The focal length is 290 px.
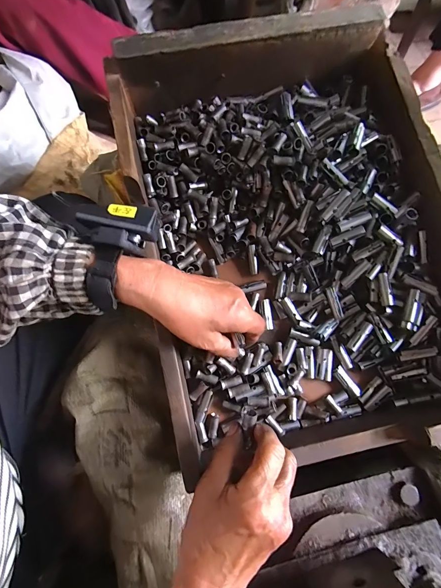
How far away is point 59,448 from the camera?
0.55 meters

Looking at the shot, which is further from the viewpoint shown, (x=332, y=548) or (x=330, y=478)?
(x=330, y=478)

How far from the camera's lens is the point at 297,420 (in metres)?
0.33

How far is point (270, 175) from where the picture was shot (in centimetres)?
34.5

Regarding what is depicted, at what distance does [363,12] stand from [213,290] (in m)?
0.34

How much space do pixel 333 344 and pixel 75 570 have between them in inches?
28.65

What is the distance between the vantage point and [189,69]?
334 mm

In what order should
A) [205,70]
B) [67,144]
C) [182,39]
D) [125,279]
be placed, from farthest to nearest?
[67,144] → [205,70] → [182,39] → [125,279]

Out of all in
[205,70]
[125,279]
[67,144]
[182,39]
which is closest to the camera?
[125,279]

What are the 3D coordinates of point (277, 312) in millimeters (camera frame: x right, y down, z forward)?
(70, 23, 357)

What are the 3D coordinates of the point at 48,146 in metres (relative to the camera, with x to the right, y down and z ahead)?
(-0.322, -0.275, 0.545)

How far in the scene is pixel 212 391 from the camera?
0.33 meters

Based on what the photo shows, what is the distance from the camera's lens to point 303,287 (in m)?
0.36

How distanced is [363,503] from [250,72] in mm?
502

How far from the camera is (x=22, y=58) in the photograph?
558 mm

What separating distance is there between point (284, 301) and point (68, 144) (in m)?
0.52

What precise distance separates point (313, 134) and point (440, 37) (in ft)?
2.86

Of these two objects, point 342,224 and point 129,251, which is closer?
point 129,251

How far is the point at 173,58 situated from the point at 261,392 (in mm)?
382

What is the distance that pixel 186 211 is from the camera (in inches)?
14.28

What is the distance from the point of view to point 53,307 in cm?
28.3

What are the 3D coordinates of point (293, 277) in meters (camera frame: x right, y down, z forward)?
(0.091, -0.021, 0.364)

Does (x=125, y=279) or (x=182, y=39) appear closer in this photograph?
(x=125, y=279)
